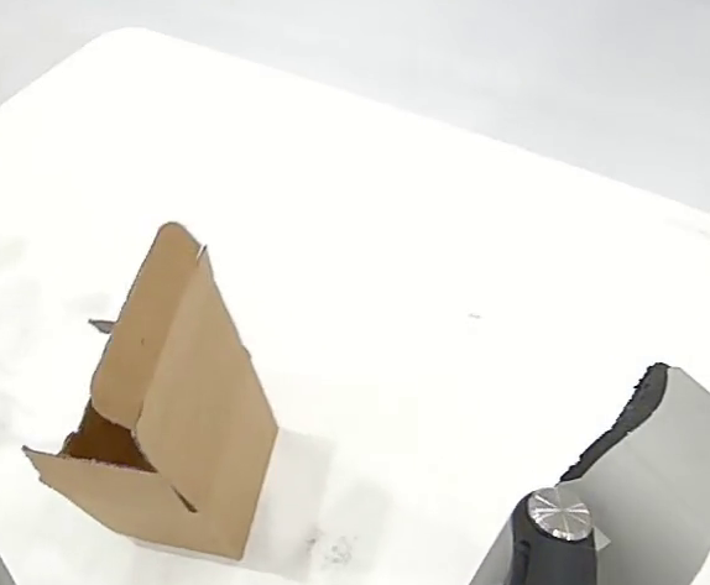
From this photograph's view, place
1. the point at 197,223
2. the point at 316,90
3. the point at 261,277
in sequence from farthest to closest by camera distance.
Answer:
the point at 316,90 → the point at 197,223 → the point at 261,277

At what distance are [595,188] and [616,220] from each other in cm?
3.3

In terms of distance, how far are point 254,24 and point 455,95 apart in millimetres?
746

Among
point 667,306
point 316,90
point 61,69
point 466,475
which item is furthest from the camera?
point 61,69

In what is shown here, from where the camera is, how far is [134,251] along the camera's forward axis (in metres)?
0.449

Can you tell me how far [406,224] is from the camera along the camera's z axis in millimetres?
434

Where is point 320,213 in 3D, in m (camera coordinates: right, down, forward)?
(-0.034, -0.057, 0.450)

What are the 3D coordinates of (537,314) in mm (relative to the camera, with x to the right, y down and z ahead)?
(103, 15, 375)

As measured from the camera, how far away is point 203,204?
0.472 metres

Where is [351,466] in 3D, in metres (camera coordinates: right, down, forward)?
(-0.007, 0.098, 0.325)

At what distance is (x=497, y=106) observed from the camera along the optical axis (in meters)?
1.481

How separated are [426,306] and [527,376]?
0.076m

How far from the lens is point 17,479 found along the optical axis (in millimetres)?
336

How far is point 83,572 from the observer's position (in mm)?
298

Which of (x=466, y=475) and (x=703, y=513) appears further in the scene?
(x=466, y=475)

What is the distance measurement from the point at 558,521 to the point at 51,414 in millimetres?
371

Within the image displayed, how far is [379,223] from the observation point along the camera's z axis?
0.438m

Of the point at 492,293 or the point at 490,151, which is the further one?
the point at 490,151

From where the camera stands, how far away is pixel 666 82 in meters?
1.468

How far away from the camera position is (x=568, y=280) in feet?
1.278

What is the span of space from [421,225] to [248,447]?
0.686 feet
